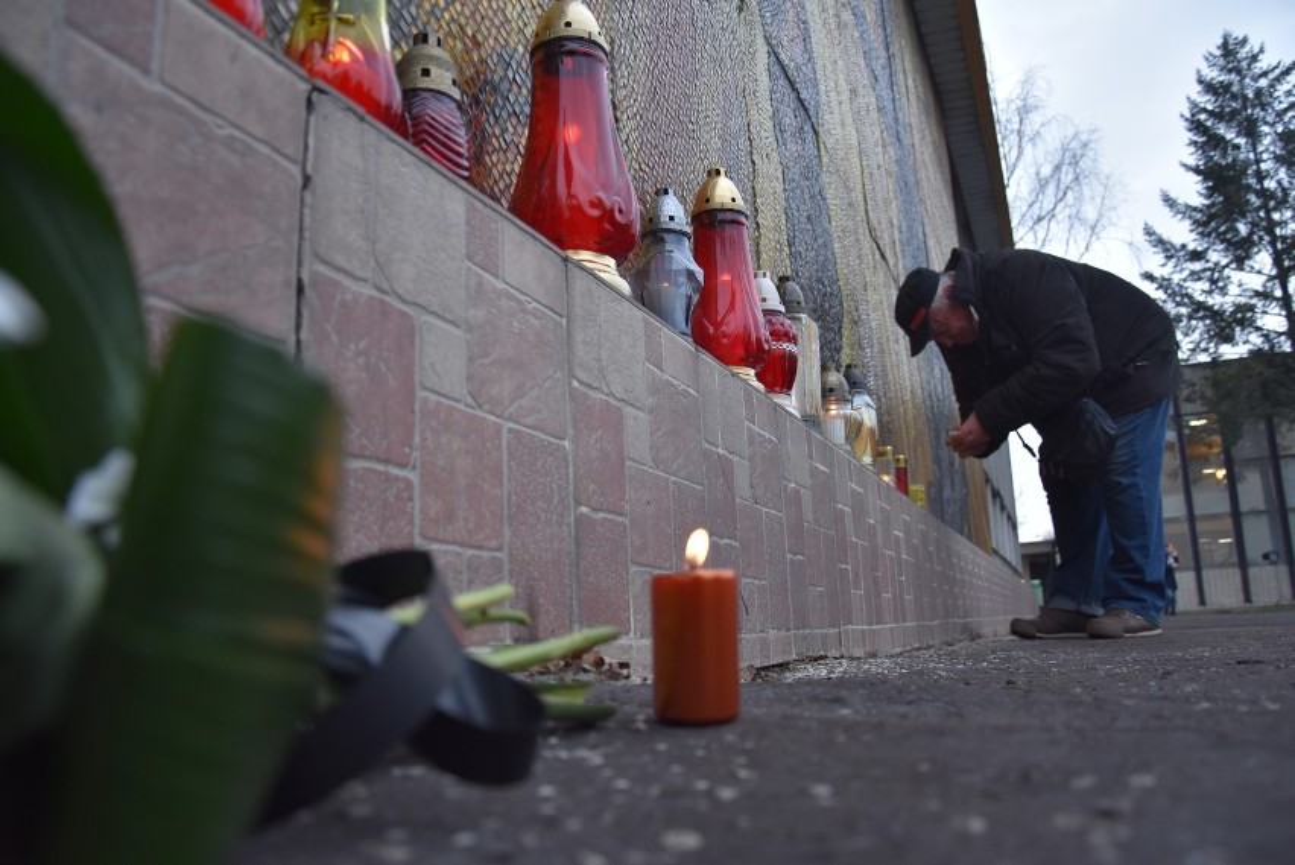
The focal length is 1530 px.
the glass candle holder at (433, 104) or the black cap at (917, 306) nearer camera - The glass candle holder.
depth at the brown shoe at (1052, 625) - 3.83 m.
